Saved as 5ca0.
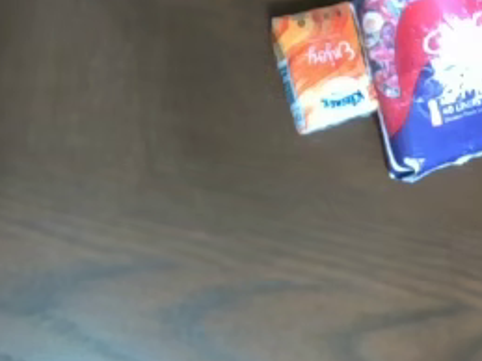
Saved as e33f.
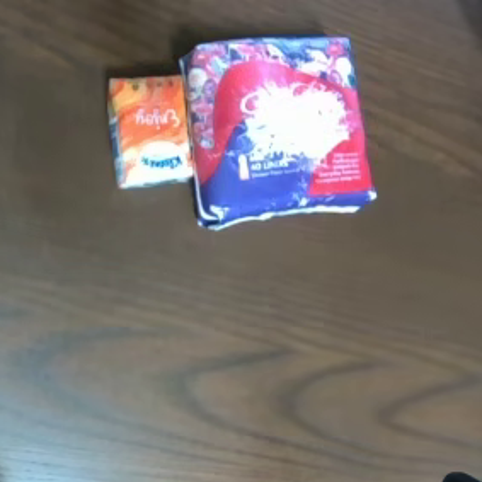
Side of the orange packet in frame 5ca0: right.
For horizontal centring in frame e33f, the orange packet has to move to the right.
